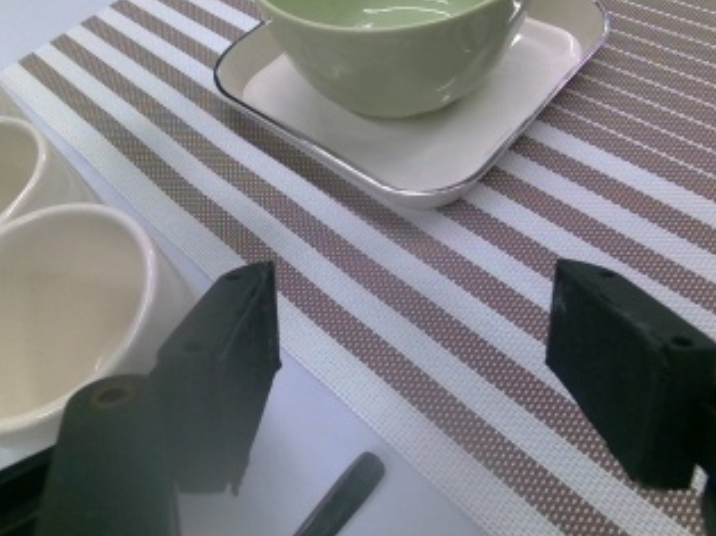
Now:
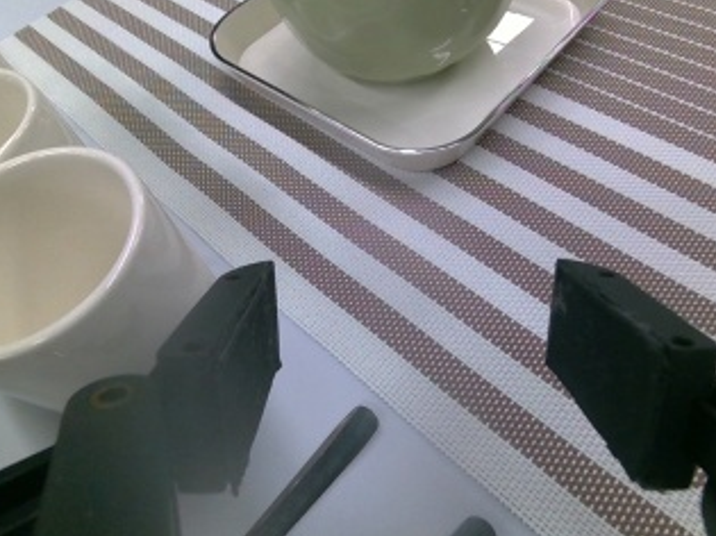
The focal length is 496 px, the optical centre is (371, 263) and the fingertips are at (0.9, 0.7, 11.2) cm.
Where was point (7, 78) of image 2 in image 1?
[17, 125]
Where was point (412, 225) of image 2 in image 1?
[415, 265]
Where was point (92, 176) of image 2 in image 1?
[103, 234]
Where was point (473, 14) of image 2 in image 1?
[477, 55]
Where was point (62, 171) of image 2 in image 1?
[74, 229]
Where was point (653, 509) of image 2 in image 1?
out of view
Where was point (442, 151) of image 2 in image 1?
[446, 192]
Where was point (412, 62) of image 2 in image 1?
[415, 101]
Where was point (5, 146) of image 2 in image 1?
[18, 199]
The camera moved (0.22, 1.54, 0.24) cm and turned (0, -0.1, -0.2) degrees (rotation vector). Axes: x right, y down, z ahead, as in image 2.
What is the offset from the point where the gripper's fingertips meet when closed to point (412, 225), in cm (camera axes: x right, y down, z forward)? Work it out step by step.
Same point in image 1: (415, 265)
Lens distortion: small
With the camera's turn undone = (415, 265) rotated by (0, 0.1, 0.2) degrees = (416, 265)
Shift in y = 265 - 225 = 40 px
Pixels from centre = 265 - 263 = 2 px
Depth = (focal length * move down - pixels from centre * move ahead) / shift = (496 * 1.54 - 2 * 0.24) / 40 = (763.84 - 0.48) / 40 = 763.36 / 40 = 19.1 cm
Right of the camera = (x - centre x) * depth / focal length = (412 - 371) * 19.1 / 496 = 1.6 cm
Down from the camera = (y - centre y) * depth / focal length = (225 - 263) * 19.1 / 496 = -1.5 cm
From the fingertips = (right, down, depth) - fingertips = (1.6, -1.5, 19.1) - (0.9, 0.7, 11.2) = (0.7, -2.2, 7.9) cm
Between the fingers? no
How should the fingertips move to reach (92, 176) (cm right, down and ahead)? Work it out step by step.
Same point in image 1: (103, 234)
Lens distortion: small
With the camera's turn undone = (103, 234) rotated by (0, 0.1, 0.2) degrees = (104, 233)
Shift in y = 233 - 176 = 57 px
Pixels from centre = 233 - 263 = -30 px
Depth = (focal length * move down - pixels from centre * move ahead) / shift = (496 * 1.54 - (-30) * 0.24) / 57 = (763.84 - (-7.2)) / 57 = 771.04 / 57 = 13.5 cm
Right of the camera = (x - centre x) * depth / focal length = (92 - 371) * 13.5 / 496 = -7.6 cm
Down from the camera = (y - centre y) * depth / focal length = (176 - 263) * 13.5 / 496 = -2.4 cm
From the fingertips = (right, down, depth) - fingertips = (-7.6, -2.4, 13.5) - (0.9, 0.7, 11.2) = (-8.5, -3.1, 2.3) cm
Between the fingers? no
